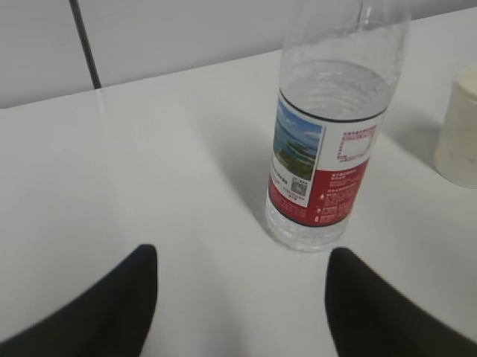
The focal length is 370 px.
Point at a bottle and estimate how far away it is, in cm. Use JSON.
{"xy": [343, 52], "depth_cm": 17.3}
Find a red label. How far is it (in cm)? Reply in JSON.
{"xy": [335, 189], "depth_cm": 21.5}
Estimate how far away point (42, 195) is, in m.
0.30
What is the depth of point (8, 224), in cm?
28.0
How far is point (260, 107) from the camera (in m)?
0.41
